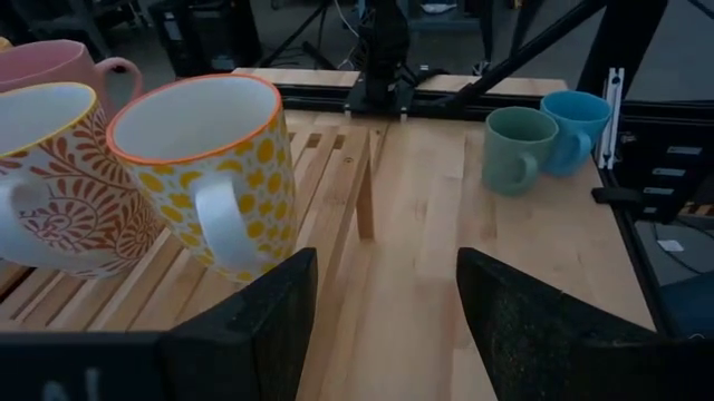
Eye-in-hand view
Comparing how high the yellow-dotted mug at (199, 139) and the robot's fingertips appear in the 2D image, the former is higher.
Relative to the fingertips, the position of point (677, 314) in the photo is lower.
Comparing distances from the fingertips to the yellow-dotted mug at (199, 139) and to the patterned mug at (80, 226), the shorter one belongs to the yellow-dotted mug.
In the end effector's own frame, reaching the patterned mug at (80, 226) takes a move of 169 mm left, 26 mm down and 89 mm forward.
